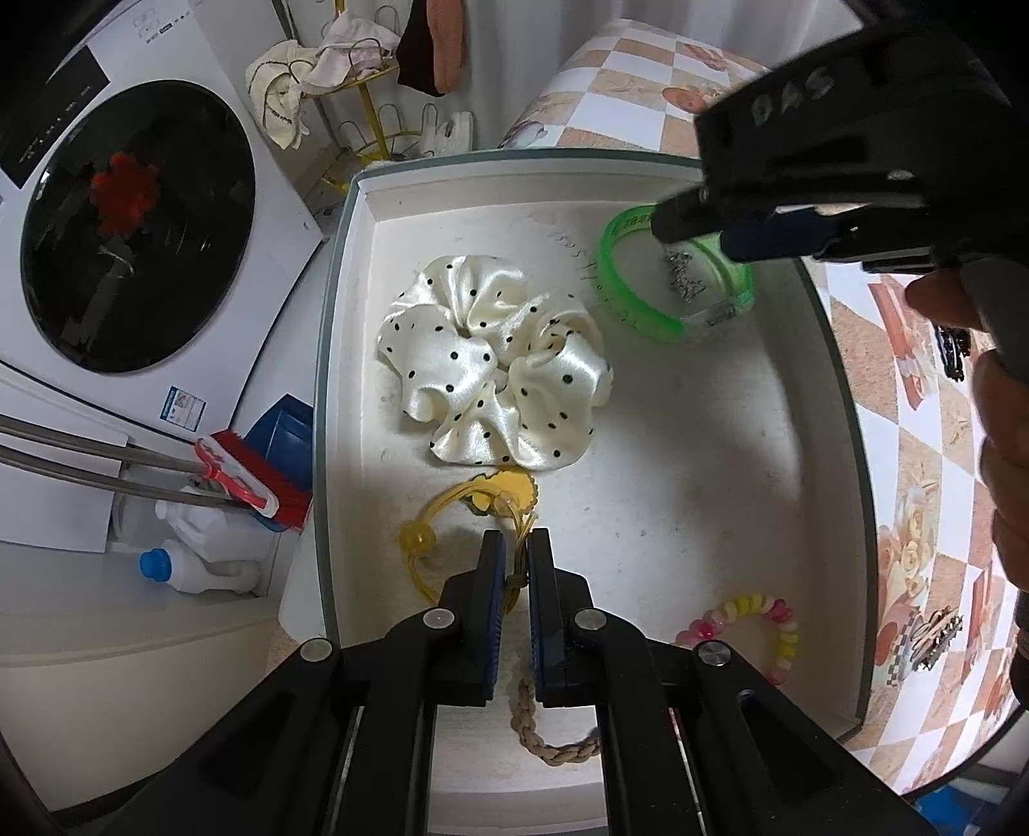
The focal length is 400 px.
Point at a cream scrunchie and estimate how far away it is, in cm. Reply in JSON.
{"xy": [512, 373], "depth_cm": 13.3}
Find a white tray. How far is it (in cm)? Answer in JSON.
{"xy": [705, 492], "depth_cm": 14.8}
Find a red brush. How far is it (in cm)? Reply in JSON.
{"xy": [237, 468], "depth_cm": 56.2}
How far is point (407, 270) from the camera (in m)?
0.174
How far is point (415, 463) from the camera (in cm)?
15.2
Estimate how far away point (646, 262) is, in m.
0.172
